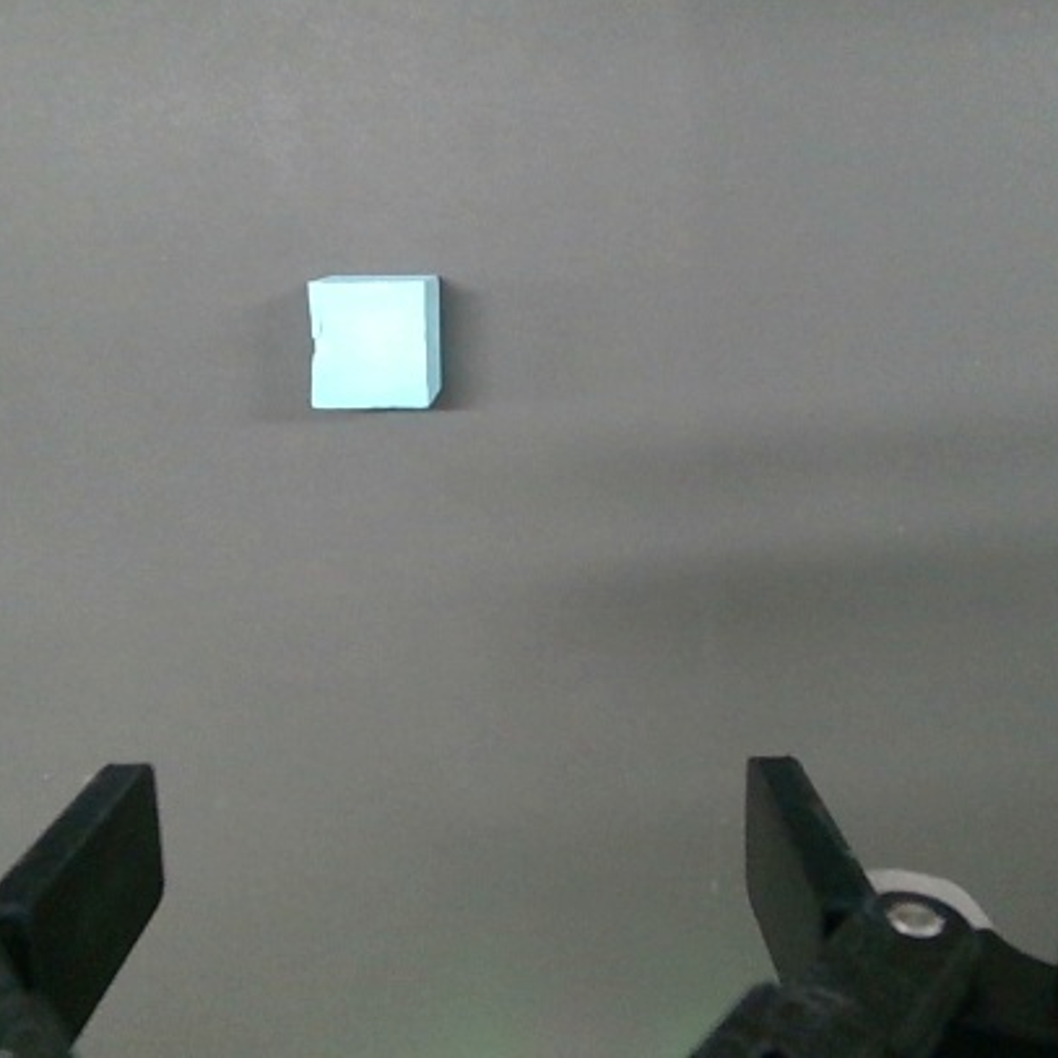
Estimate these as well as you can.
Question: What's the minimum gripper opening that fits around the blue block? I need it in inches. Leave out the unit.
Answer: 2.3

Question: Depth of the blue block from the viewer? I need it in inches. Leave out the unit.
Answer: 19.3

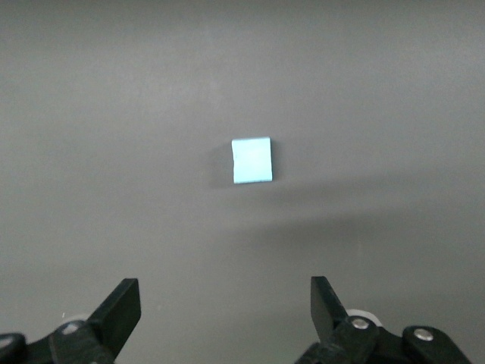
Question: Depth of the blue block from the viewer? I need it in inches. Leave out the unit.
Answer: 17.2

